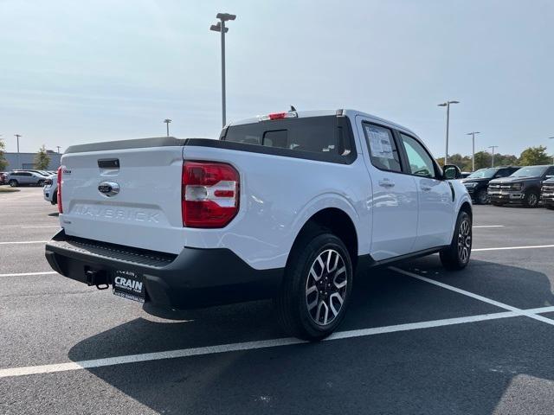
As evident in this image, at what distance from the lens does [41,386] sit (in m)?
2.80

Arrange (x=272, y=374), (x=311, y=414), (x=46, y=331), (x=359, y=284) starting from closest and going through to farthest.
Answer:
(x=311, y=414) → (x=272, y=374) → (x=46, y=331) → (x=359, y=284)

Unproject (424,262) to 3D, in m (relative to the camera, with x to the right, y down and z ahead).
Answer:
(2.28, 0.85, 6.90)

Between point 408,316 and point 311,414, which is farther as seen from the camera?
point 408,316

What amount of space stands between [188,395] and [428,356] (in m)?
1.77

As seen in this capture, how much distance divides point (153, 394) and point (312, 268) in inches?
55.7

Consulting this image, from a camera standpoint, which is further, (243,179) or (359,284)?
(359,284)

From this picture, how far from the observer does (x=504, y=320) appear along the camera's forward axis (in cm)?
416

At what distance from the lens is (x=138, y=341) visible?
11.7 feet

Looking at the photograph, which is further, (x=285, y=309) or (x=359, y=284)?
(x=359, y=284)

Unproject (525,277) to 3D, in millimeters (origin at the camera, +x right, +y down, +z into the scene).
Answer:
(3277, 918, 5895)

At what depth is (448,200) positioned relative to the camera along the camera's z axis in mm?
5684

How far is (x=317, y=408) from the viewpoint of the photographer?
102 inches

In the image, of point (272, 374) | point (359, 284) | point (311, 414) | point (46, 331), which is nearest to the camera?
point (311, 414)

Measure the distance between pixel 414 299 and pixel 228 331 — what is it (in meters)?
2.12

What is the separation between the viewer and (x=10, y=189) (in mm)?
35562

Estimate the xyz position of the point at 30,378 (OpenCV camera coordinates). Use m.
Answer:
(-1.60, 1.11, 2.90)

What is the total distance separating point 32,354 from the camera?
3.29 metres

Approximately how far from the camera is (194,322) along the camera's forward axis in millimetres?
4035

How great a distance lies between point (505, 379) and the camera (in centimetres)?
296

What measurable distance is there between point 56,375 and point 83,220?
1192mm

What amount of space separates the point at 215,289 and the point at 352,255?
162 cm

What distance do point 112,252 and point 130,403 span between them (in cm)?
111
